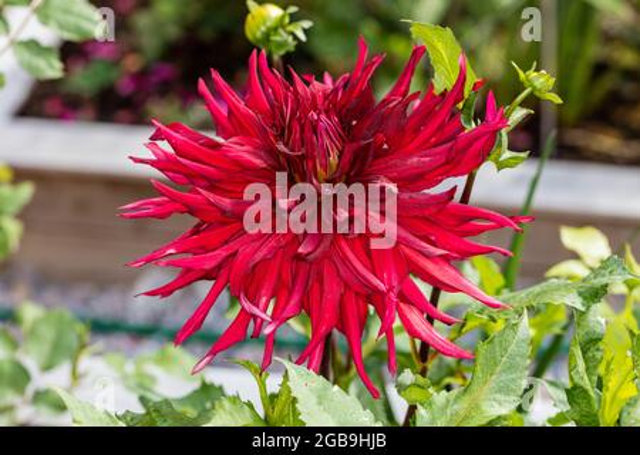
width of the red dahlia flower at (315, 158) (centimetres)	16.8
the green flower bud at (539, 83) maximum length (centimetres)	2.7
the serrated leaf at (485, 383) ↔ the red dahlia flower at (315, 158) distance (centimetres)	11.9
